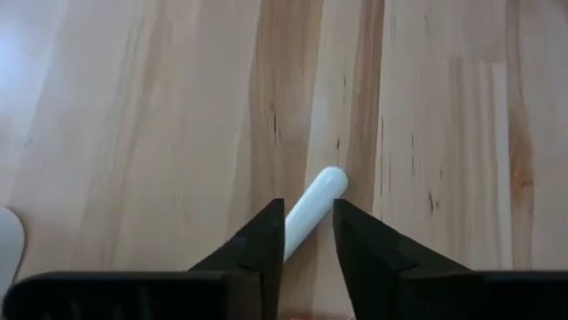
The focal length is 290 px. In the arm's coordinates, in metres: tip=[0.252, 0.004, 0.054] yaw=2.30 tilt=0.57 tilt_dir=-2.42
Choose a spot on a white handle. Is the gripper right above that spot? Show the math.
White handle: pixel (317, 197)
Spot straight below the gripper: (303, 218)
Offset right in the picture ≈ 0.008 m
Offset up in the picture ≈ 0.012 m
Picture right, in the arm's axes = (cos(yaw), sin(yaw)) = (cos(2.30), sin(2.30)) = (-0.666, 0.746)
Picture up, in the arm's axes = (-sin(yaw), cos(yaw)) = (-0.746, -0.666)
Move = offset right × picture right + offset up × picture up = 0.008 × (-0.666, 0.746) + 0.012 × (-0.746, -0.666) = (-0.014, -0.002) m
New position = tip + move = (0.252, 0.004) + (-0.014, -0.002) = (0.238, 0.002) m
Distance to move = √((-0.014)² + (-0.002)²) = 0.014 m
Lined up (within 0.02 m)? 0.014 < 0.02, so yes
